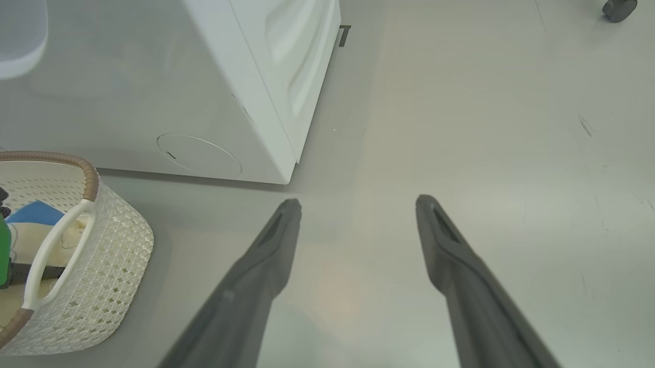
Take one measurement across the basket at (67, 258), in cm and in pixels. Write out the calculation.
Real span: about 21.4 cm
Endpoints: (67, 155), (67, 351)
Span in pixels = 351 - 155 = 196 px
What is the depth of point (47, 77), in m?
0.282
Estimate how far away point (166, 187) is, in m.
0.462
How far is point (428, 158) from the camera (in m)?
0.455
